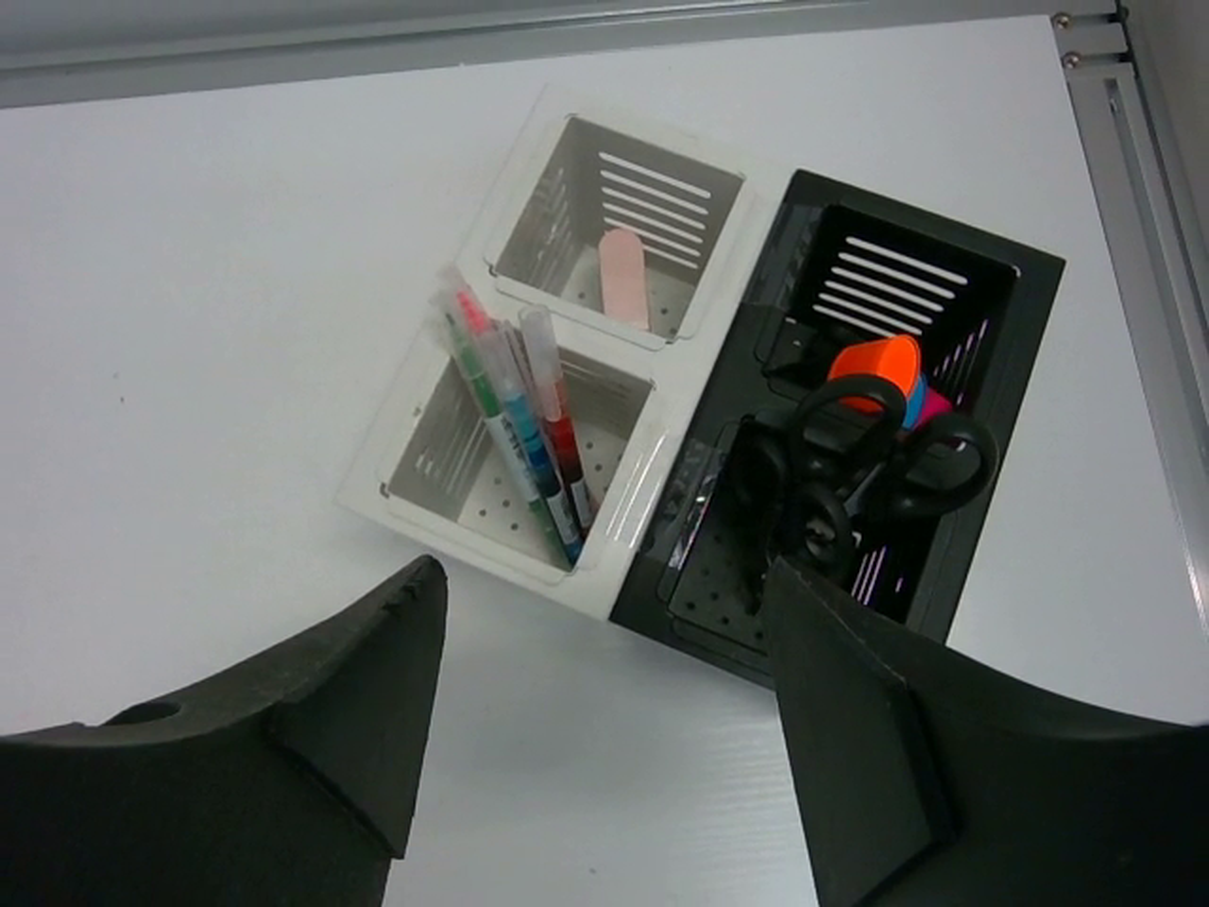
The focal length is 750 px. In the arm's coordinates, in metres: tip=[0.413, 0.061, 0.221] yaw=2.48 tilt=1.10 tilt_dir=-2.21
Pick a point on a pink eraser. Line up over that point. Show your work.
Pink eraser: at (624, 269)
Going straight down, the gripper lands at: (622, 608)
Error right in the image: about 0.001 m
Error up in the image: about 0.160 m
Image right, in the arm's axes = (cos(yaw), sin(yaw)) = (cos(2.48), sin(2.48)) = (-0.789, 0.614)
Image up, in the arm's axes = (-sin(yaw), cos(yaw)) = (-0.614, -0.789)
Move = error right * image right + error up * image up = 0.001 * (-0.789, 0.614) + 0.160 * (-0.614, -0.789) = (-0.099, -0.126) m
Target = tip + move = (0.413, 0.061) + (-0.099, -0.126) = (0.314, -0.065) m
Length of the move = sqrt((-0.099)^2 + (-0.126)^2) = 0.160 m
Lined up before the move (within 0.02 m)? 0.160 >= 0.02, so no
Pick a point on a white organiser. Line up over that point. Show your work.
White organiser: at (590, 169)
Going straight down, the gripper lands at: (622, 608)
Error right in the image: about -0.012 m
Error up in the image: about 0.188 m
Image right, in the arm's axes = (cos(yaw), sin(yaw)) = (cos(2.48), sin(2.48)) = (-0.789, 0.614)
Image up, in the arm's axes = (-sin(yaw), cos(yaw)) = (-0.614, -0.789)
Move = error right * image right + error up * image up = -0.012 * (-0.789, 0.614) + 0.188 * (-0.614, -0.789) = (-0.106, -0.156) m
Target = tip + move = (0.413, 0.061) + (-0.106, -0.156) = (0.307, -0.095) m
Length of the move = sqrt((-0.106)^2 + (-0.156)^2) = 0.189 m
Lined up before the move (within 0.02 m)? 0.189 >= 0.02, so no
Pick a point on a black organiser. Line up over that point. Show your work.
Black organiser: at (858, 265)
Going straight down, the gripper lands at: (622, 608)
Error right in the image: about 0.100 m
Error up in the image: about 0.143 m
Image right, in the arm's axes = (cos(yaw), sin(yaw)) = (cos(2.48), sin(2.48)) = (-0.789, 0.614)
Image up, in the arm's axes = (-sin(yaw), cos(yaw)) = (-0.614, -0.789)
Move = error right * image right + error up * image up = 0.100 * (-0.789, 0.614) + 0.143 * (-0.614, -0.789) = (-0.167, -0.051) m
Target = tip + move = (0.413, 0.061) + (-0.167, -0.051) = (0.246, 0.010) m
Length of the move = sqrt((-0.167)^2 + (-0.051)^2) = 0.175 m
Lined up before the move (within 0.02 m)? 0.175 >= 0.02, so no
